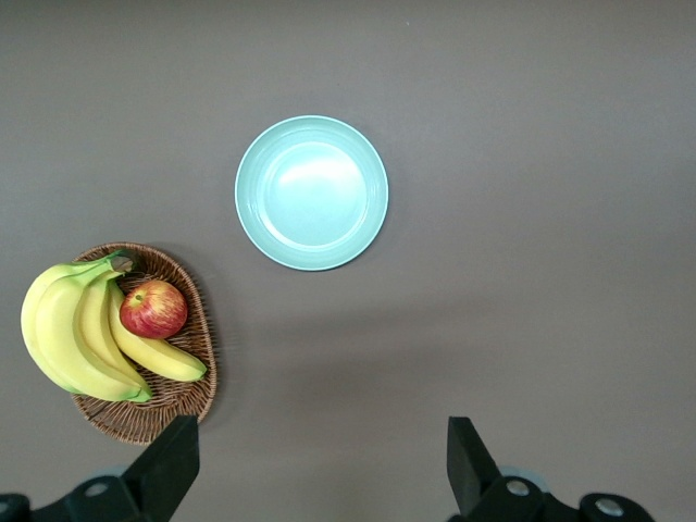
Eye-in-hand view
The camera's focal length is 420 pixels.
[INFO] the spot at pixel (382, 116) camera depth: 0.554 m
[INFO] the spot at pixel (458, 313) to the spot at pixel (154, 69) straight line: 0.522 m
[INFO] true distance the spot at pixel (530, 144) to the spot at pixel (426, 104): 0.146 m
